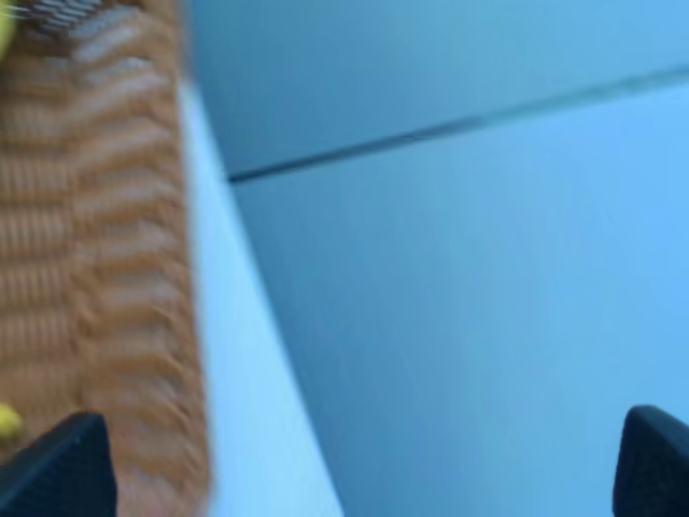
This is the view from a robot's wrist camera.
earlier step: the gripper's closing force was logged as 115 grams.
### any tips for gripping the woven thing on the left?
pinch it gently by the rim so the weave doesn't bend or get crushed.

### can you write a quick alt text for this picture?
a blurry close view of a brown woven basket beside a pale blue surface with a dark line across it.

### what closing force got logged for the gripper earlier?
115 grams

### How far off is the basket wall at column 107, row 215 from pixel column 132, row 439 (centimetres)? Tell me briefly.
Somewhere around 11.7 cm.

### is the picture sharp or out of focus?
it's out of focus, with soft edges pretty much everywhere.

